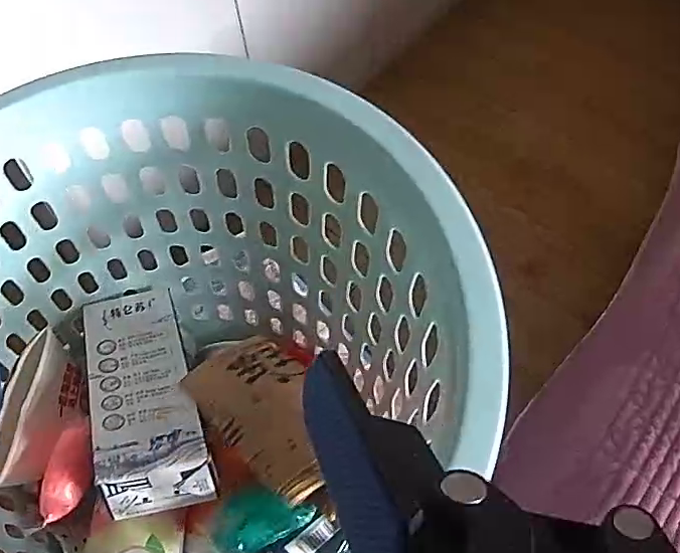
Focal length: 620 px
Of the point at (629, 195) and the red packet located at (63, 463), the shallower in depth is the red packet located at (63, 463).
Of the point at (52, 292) and the point at (566, 179), the camera is farther from the point at (566, 179).
A straight line from the point at (52, 292) to the white carton located at (145, 407) would be 92 mm long.
